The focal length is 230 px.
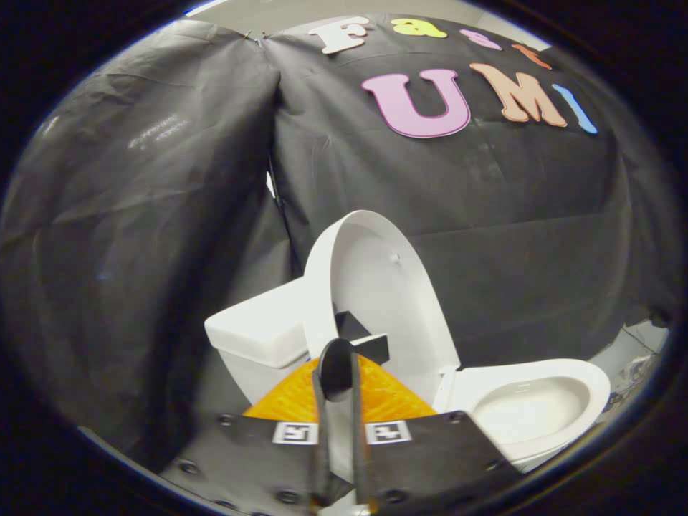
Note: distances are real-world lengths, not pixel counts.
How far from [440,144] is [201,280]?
0.685 meters

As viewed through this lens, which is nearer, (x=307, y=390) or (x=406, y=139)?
(x=307, y=390)

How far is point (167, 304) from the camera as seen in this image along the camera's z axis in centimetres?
27.5

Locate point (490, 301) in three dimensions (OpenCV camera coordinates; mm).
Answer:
(429, 141, 581)

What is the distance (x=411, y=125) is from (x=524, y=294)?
2.181 ft

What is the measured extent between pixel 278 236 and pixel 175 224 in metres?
0.281

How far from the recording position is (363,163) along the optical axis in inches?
23.92

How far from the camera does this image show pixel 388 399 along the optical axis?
85 millimetres

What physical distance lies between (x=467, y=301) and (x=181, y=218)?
72.5 centimetres

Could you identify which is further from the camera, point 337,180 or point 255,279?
point 337,180

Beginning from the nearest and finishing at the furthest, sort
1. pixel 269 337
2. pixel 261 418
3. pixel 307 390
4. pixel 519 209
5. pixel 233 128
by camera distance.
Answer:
pixel 261 418, pixel 307 390, pixel 269 337, pixel 233 128, pixel 519 209

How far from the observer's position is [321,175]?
2.038 ft

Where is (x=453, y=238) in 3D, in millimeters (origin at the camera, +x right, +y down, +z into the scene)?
(295, -64, 586)

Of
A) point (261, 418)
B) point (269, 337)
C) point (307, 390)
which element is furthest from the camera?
point (269, 337)

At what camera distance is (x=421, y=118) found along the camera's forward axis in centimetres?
53.7

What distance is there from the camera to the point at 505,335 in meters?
0.580

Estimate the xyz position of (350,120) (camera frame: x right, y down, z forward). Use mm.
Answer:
(16, -472, 590)

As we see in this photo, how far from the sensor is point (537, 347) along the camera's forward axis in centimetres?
55.3

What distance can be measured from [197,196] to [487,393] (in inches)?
26.48

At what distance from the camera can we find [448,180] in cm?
56.2

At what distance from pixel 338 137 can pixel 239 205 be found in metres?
0.370

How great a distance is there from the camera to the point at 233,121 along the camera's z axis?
1.456ft

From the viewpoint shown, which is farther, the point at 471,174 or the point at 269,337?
the point at 471,174
